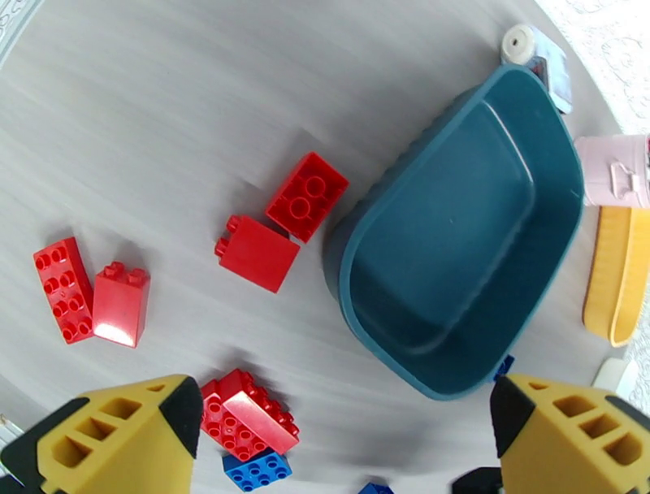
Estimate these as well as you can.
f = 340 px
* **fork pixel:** Not in this picture.
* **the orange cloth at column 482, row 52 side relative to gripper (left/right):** Orange cloth not visible.
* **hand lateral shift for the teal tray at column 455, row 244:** Right 101 millimeters.
